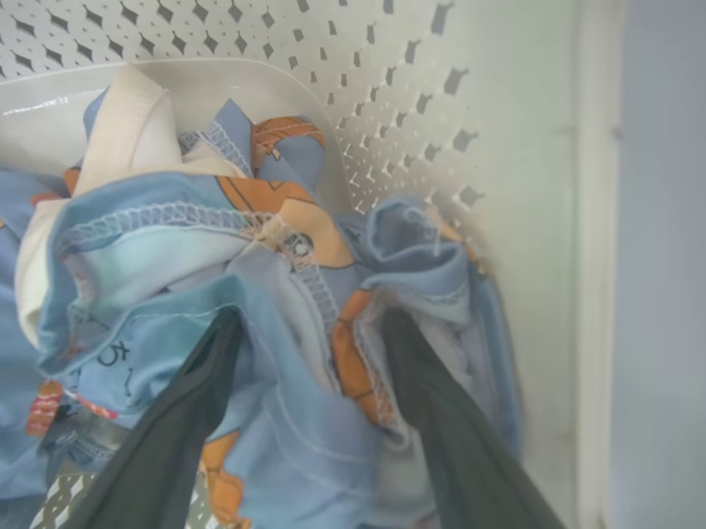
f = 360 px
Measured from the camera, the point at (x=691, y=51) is 189 millimeters away.
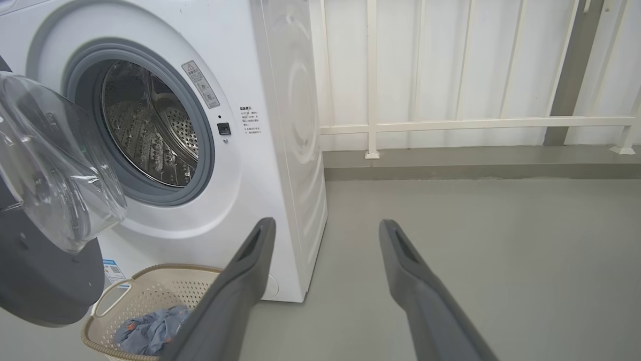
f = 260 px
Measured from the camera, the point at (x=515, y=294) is 610 millimeters away.
